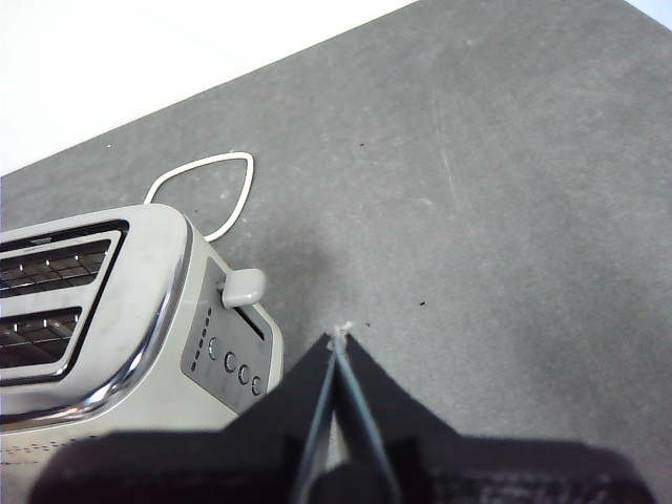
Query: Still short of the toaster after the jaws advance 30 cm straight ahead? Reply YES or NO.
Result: NO
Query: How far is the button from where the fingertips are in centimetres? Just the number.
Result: 19.9
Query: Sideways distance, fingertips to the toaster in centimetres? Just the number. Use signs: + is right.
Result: -14.2
